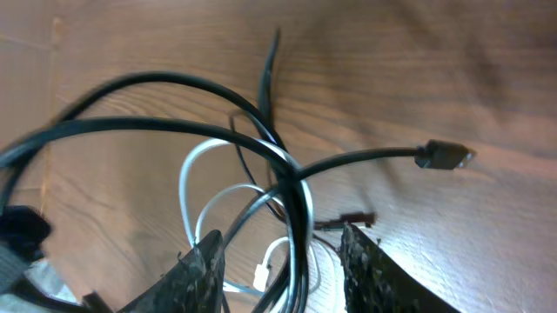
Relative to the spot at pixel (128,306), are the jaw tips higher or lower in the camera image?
The jaw tips are higher in the camera image.
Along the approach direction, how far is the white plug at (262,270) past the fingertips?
16.0 cm ahead.
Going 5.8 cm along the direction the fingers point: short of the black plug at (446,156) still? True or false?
True.
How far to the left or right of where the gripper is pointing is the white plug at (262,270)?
Just about 1.6 cm left.
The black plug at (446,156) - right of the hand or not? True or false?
True.
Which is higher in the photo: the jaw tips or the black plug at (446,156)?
The black plug at (446,156) is higher in the photo.
